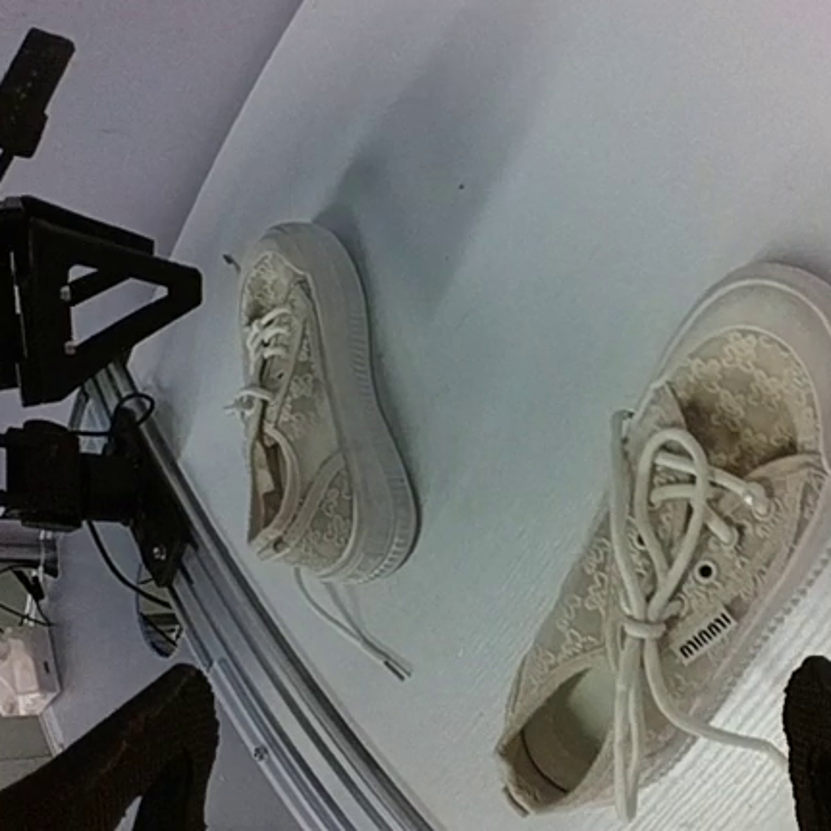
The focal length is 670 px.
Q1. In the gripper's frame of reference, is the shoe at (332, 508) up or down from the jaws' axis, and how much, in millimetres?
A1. 129 millimetres down

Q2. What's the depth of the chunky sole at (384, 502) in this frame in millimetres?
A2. 364 millimetres

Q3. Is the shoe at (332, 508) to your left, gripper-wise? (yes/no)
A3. Yes

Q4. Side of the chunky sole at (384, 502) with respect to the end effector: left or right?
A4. Left

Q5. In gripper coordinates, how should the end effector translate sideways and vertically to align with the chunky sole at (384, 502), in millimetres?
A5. 67 millimetres left, 141 millimetres down

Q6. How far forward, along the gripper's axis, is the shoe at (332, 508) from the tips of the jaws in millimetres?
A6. 211 millimetres

